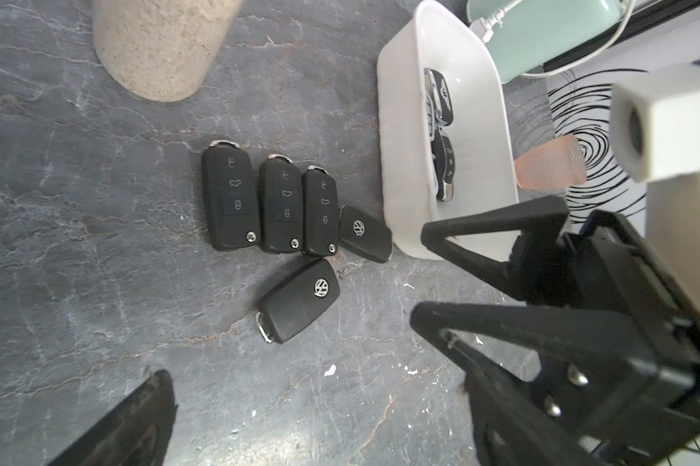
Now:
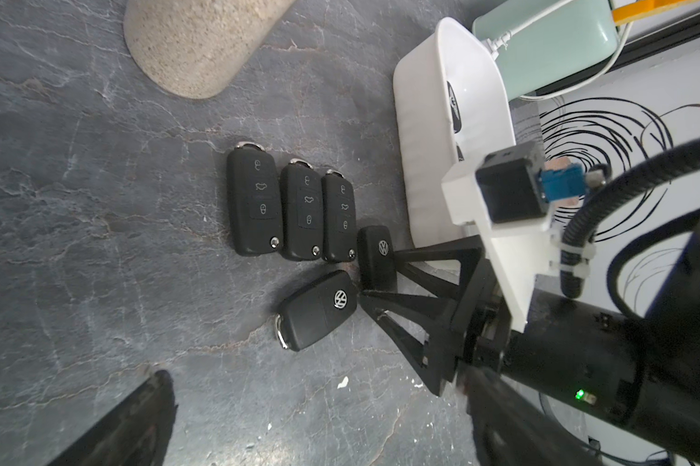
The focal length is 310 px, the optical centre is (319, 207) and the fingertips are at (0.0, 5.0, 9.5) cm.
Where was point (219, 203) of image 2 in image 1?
[195, 202]
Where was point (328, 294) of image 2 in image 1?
[308, 284]
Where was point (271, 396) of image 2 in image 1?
[254, 384]
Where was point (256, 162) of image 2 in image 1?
[230, 159]
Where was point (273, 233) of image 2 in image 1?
[249, 228]
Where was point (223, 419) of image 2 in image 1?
[206, 407]
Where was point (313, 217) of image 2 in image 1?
[291, 211]
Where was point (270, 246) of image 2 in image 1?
[247, 241]
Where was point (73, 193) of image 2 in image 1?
[50, 199]
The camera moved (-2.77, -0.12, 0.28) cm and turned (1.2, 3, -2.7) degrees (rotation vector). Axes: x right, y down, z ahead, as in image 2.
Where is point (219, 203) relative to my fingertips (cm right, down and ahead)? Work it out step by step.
Same point in image 1: (195, 202)
Lens distortion: small
With the camera's turn undone = (195, 202) rotated by (-1.2, -3, 2.7) degrees = (176, 202)
Parallax in x = 176 - 219 = -43 px
Pixels from centre = 176 - 319 = -143 px
Depth = (focal length * move right - pixels from centre * move ahead) / parallax = (310 * (-2.77) - (-143) * 0.28) / (-43) = (-858.7 - (-40.04)) / (-43) = -818.66 / (-43) = 19.0 cm
Right of the camera = (x - centre x) * depth / focal length = (219 - 319) * 19.0 / 310 = -6.1 cm
Down from the camera = (y - centre y) * depth / focal length = (203 - 207) * 19.0 / 310 = -0.2 cm
Offset = (right, down, depth) - fingertips = (-6.1, -0.2, 19.0) - (0.0, 5.0, 9.5) = (-6.1, -5.2, 9.5) cm
If I closed now, would that point be between the fingertips? no
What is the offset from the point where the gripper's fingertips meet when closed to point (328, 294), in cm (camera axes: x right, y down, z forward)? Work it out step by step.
Same point in image 1: (308, 284)
Lens distortion: small
With the camera's turn undone = (308, 284) rotated by (-1.2, -3, 2.7) degrees = (288, 290)
Parallax in x = 288 - 328 = -40 px
Pixels from centre = 288 - 319 = -31 px
Depth = (focal length * move right - pixels from centre * move ahead) / parallax = (310 * (-2.77) - (-31) * 0.28) / (-40) = (-858.7 - (-8.68)) / (-40) = -850.02 / (-40) = 21.3 cm
Right of the camera ~ 0.6 cm
Down from the camera ~ 5.6 cm
Offset = (right, down, depth) - fingertips = (0.6, 5.6, 21.3) - (0.0, 5.0, 9.5) = (0.6, 0.6, 11.8) cm
If I closed now, would that point be between the fingertips? no
